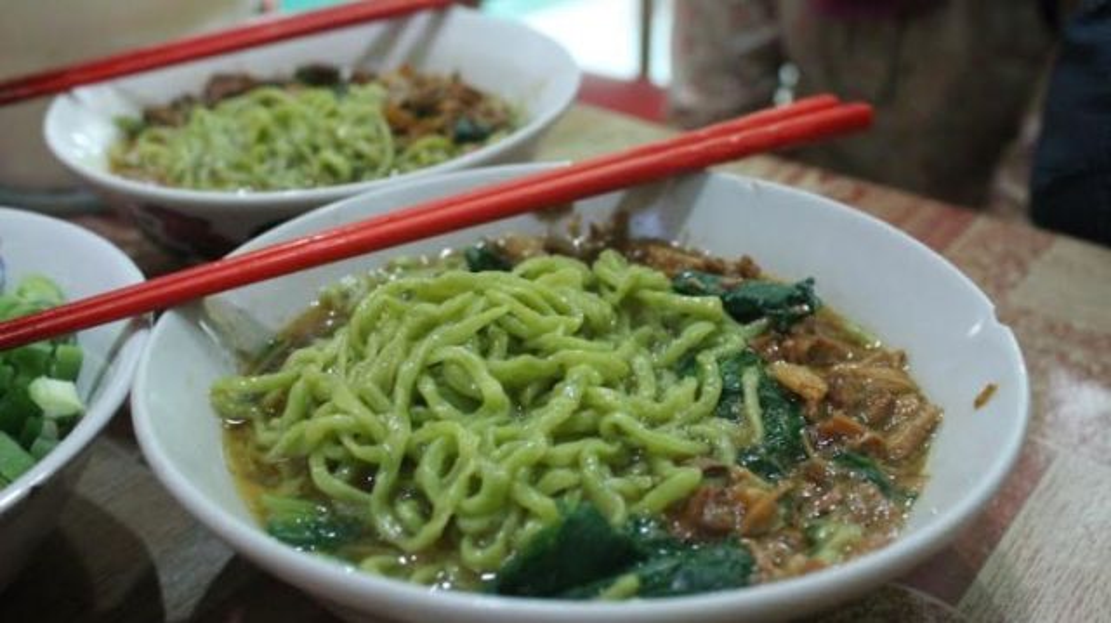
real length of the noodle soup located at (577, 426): 153 millimeters
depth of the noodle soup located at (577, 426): 347 millimeters
